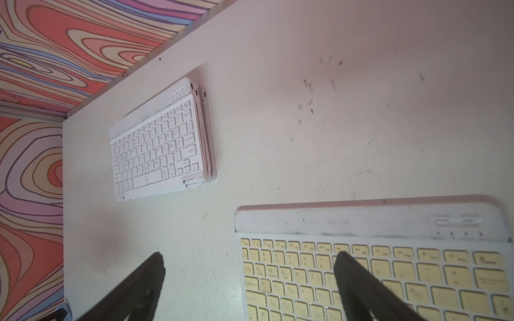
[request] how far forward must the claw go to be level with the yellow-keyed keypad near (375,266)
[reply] 5.1 centimeters
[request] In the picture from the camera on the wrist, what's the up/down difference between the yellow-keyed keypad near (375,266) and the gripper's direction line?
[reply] 7.5 centimeters down
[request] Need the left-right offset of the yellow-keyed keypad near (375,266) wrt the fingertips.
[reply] 12.1 centimeters to the right
